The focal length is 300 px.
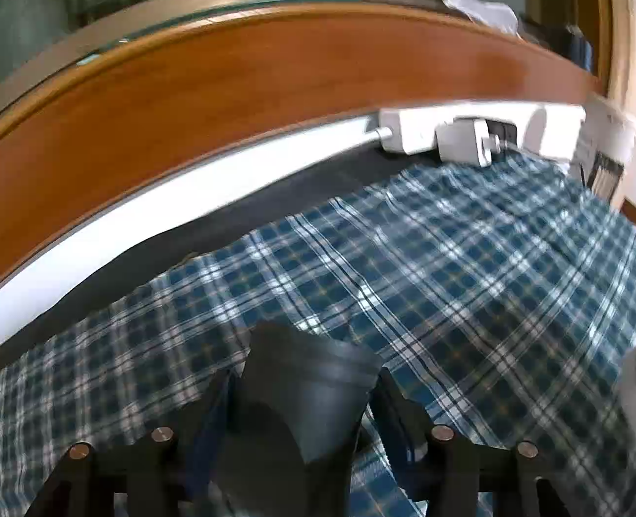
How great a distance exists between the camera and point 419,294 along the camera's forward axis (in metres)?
0.171

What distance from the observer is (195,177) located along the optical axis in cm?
22.7

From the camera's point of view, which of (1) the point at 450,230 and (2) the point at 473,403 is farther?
(1) the point at 450,230

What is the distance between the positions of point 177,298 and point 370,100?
244 millimetres

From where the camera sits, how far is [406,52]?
0.797 feet

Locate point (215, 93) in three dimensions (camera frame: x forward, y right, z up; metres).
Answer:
(0.192, -0.073, 0.125)

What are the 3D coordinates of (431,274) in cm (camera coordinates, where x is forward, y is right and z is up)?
(18.2, 7.2, -0.9)

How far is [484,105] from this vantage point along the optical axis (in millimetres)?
351

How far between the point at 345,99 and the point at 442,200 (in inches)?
4.93

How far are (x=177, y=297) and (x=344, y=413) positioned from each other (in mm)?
146

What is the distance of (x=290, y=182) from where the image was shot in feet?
0.860

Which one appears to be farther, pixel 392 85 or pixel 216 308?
pixel 392 85

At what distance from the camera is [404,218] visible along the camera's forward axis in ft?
0.738

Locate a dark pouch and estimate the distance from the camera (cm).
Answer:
(304,417), 8.5 cm

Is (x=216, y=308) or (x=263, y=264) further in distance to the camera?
(x=263, y=264)

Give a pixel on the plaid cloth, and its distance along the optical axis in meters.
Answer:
[451, 270], 0.183 meters

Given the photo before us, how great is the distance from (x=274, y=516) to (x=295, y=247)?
166 mm

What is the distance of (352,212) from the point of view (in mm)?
236

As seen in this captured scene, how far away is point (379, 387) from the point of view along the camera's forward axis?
9.7 cm
